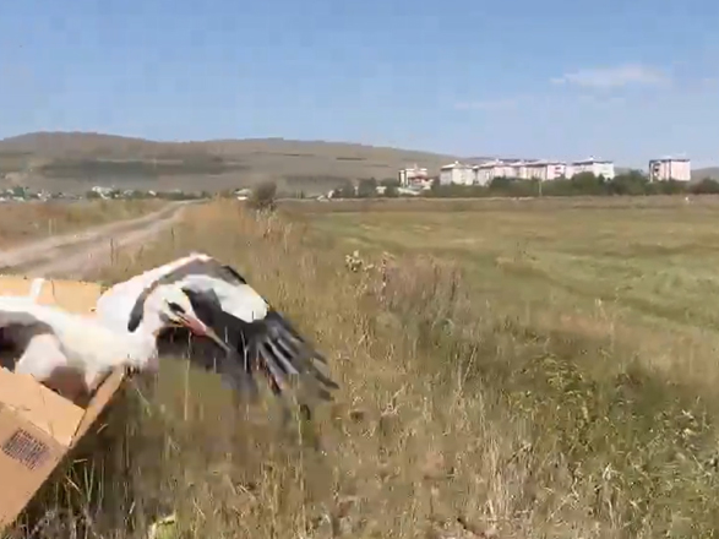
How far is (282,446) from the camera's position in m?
4.40

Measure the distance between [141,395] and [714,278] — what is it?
27.0 metres

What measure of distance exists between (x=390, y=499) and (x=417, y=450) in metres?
0.51

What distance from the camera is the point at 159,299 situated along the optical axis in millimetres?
3536

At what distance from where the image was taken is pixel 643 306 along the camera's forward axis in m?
21.9

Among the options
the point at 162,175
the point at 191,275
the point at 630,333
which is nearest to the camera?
the point at 191,275

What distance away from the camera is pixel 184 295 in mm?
3602

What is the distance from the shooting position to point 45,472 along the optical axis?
3067 millimetres

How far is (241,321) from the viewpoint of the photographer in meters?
3.90

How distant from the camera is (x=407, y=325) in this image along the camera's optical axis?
849 centimetres

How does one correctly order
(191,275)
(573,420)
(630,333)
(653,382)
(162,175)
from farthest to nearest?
(162,175) → (630,333) → (653,382) → (573,420) → (191,275)

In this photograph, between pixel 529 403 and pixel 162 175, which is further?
pixel 162 175

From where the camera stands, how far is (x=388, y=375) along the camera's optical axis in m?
5.94

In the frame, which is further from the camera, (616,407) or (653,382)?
(653,382)

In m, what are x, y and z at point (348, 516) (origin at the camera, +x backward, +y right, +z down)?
(-4.16, -0.04, 0.97)

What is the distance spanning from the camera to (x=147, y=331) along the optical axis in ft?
11.4

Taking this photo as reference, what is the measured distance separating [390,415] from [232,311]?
4.89ft

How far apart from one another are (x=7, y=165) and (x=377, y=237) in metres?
17.6

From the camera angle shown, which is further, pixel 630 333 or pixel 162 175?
pixel 162 175

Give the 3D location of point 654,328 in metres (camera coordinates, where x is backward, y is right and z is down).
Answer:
(-15.91, 4.44, 0.89)

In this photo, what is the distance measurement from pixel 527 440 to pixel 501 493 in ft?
3.05

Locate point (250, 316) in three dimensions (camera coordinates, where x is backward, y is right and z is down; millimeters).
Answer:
(-3861, -394, 171)

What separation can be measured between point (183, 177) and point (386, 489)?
5124 centimetres
